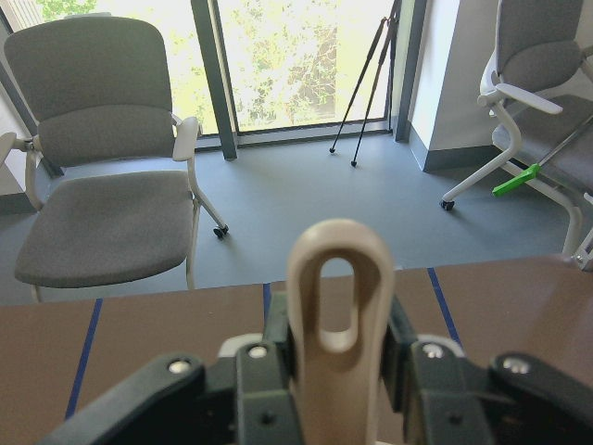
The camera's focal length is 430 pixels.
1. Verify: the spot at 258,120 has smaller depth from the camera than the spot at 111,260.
No.
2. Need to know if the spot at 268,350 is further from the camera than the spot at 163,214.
No.
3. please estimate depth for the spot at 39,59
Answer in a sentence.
The camera depth at the spot at 39,59 is 112.4 cm.
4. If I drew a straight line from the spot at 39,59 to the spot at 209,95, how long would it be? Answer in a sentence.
A straight line from the spot at 39,59 to the spot at 209,95 would be 103.0 cm long.
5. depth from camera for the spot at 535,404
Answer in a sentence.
The camera's distance to the spot at 535,404 comes out to 9.5 cm.
